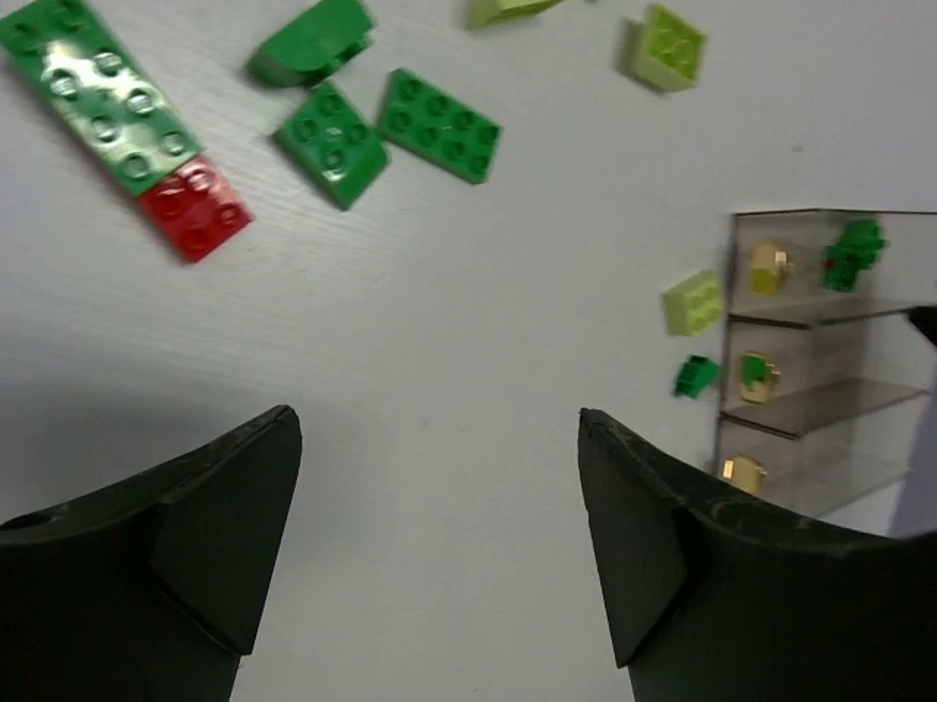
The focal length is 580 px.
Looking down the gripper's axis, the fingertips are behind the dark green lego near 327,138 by 151 mm.
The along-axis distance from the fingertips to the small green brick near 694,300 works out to 198 mm.
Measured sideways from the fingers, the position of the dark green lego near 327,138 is 53 mm left.
